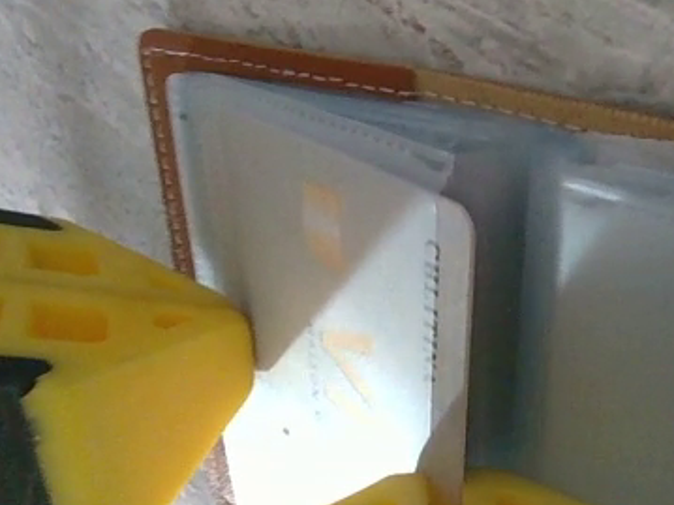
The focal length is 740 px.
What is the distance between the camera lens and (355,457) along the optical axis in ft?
0.361

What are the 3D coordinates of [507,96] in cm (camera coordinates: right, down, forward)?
(2.0, -1.8, 8.4)

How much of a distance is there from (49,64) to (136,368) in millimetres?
88

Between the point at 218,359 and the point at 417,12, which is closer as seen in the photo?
the point at 417,12

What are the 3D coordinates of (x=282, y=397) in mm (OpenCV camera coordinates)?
(-9, 24, 124)

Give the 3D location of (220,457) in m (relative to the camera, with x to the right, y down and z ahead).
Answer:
(-0.025, 0.046, 0.171)

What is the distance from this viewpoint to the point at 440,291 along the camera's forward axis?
8.1cm

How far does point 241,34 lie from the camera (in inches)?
4.50

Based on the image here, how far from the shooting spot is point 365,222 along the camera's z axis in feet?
0.292

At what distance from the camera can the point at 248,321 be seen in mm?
126

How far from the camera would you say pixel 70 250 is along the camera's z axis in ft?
0.405

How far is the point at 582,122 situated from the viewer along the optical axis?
0.255 feet

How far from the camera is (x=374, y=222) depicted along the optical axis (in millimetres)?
87

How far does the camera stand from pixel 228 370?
11.9 centimetres

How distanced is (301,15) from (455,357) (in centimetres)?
5.3

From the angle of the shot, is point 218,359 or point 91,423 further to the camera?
point 218,359

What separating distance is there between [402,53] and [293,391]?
0.057 meters

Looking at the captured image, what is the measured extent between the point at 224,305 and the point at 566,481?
0.198 ft

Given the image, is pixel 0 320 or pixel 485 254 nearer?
pixel 485 254

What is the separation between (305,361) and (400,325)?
0.092 ft

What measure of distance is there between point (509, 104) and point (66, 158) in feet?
0.395
